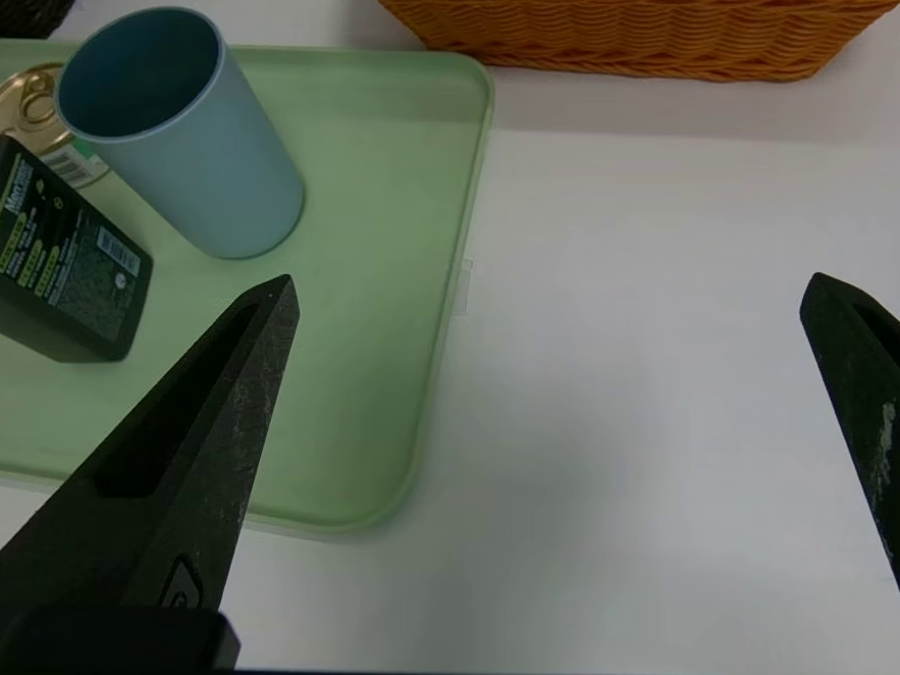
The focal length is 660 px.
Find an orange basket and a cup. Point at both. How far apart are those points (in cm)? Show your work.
Orange basket: pixel (677, 15), depth ~ 30.9 cm
Cup: pixel (156, 102), depth ~ 30.8 cm
Offset in the image plane ~ 24.8 cm
Depth offset = 30.9 - 30.8 = 0.1 cm
Straight-line distance = sqrt(offset in the image plane**2 + depth offset**2) = sqrt(24.8**2 + 0.1**2) = 24.8 cm
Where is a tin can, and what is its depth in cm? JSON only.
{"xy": [20, 117], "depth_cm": 36.3}
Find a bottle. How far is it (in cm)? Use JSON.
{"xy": [2, 247], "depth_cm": 25.6}
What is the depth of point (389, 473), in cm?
29.2
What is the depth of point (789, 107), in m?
0.35
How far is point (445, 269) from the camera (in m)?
0.33
